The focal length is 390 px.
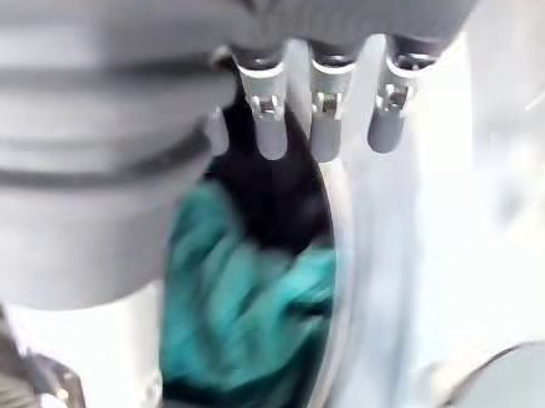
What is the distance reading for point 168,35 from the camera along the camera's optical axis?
52 millimetres

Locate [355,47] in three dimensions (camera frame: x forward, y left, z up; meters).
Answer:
(0.103, -0.021, 0.039)

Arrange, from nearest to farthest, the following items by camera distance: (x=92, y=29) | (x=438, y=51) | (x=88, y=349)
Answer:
(x=92, y=29)
(x=88, y=349)
(x=438, y=51)

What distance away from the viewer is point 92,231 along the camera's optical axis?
0.053 metres

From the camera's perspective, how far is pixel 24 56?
45mm

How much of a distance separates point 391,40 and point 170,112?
7.0cm

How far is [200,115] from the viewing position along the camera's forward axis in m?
0.060

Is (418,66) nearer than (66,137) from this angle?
No

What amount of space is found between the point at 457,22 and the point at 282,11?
0.139 feet

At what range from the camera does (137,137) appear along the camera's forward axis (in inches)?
2.03

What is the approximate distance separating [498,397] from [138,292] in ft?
0.890

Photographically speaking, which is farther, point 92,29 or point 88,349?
point 88,349

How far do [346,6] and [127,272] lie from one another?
0.062 meters

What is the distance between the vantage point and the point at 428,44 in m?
0.097

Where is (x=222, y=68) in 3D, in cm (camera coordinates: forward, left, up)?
(7.2, 0.8, 2.3)

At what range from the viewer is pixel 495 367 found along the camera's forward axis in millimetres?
251

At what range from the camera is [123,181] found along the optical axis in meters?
0.052
